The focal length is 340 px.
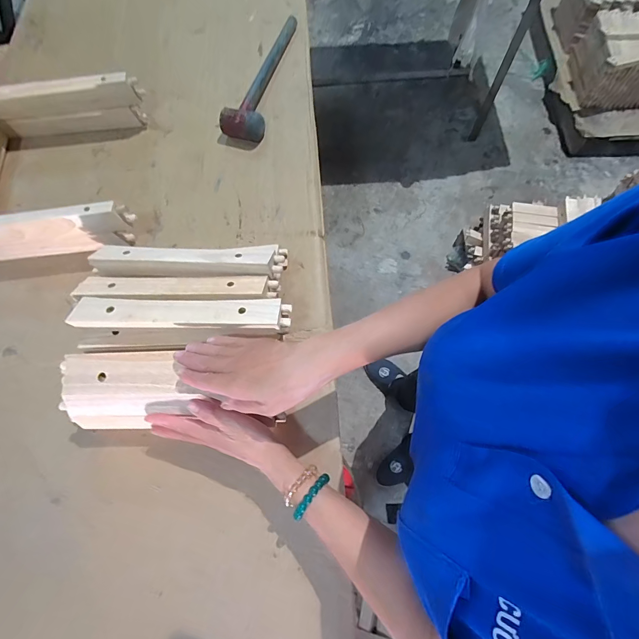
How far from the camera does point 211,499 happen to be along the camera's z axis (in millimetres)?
439

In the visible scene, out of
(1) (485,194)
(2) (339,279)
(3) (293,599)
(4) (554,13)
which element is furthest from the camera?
(4) (554,13)

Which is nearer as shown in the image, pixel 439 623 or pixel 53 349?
pixel 439 623

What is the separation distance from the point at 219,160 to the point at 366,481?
1.02 metres

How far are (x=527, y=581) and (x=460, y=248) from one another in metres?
1.33

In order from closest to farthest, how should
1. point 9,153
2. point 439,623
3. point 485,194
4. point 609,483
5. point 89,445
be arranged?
point 609,483 < point 439,623 < point 89,445 < point 9,153 < point 485,194

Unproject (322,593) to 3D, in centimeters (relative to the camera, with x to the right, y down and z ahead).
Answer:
(0.3, 32.4, 40.7)

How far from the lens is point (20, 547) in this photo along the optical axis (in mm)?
431

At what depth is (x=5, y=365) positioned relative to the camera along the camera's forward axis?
0.52 metres

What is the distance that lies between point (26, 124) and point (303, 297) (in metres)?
0.62

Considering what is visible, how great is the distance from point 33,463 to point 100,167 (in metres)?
0.49

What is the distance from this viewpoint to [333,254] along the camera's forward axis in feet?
4.62

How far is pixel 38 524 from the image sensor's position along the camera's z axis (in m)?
0.44

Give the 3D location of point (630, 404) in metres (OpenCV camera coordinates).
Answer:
(0.144, 0.039, 0.160)

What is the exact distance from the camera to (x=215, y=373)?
0.36 metres

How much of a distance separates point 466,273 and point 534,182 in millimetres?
1416

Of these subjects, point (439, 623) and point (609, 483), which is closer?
point (609, 483)

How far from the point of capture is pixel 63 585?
16.50 inches

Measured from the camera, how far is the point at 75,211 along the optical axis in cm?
48.9

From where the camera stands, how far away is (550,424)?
186mm

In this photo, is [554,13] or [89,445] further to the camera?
[554,13]

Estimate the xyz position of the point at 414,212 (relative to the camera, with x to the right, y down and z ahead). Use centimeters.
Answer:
(40.4, -45.5, 146.9)

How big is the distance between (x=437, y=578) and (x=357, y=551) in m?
0.14
